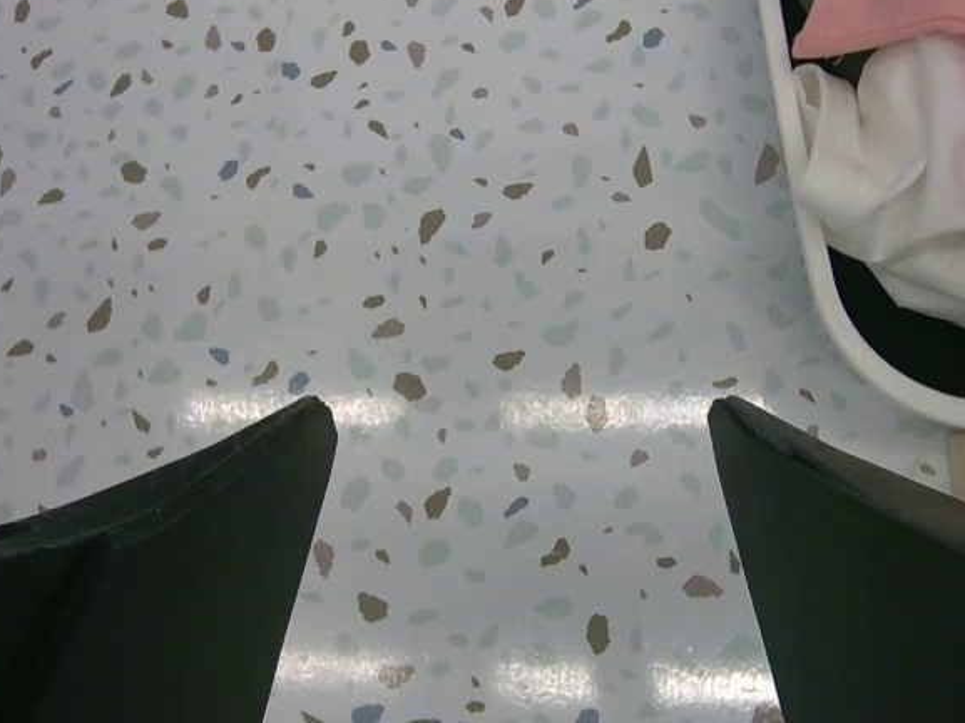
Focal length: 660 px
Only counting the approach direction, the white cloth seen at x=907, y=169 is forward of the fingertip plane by 13 centimeters.
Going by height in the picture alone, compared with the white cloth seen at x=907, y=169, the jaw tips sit lower.
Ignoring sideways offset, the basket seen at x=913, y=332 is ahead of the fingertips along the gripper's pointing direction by 12 centimeters.
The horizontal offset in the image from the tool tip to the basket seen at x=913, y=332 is 19 centimeters to the right.
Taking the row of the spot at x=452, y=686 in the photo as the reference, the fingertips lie above it.
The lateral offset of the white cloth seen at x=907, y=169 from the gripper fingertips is 15 centimeters to the right.
